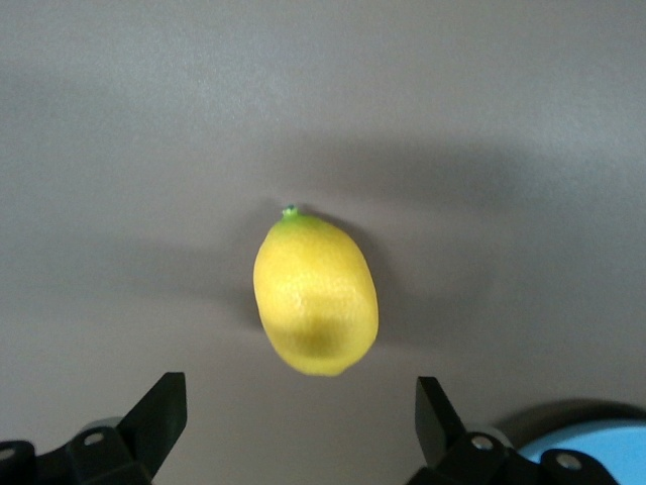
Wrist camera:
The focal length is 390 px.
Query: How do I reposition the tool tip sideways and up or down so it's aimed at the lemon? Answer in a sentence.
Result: The move is 0.5 centimeters right and 4.0 centimeters up.
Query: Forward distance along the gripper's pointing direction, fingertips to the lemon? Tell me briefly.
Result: Looks like 2.0 centimeters.
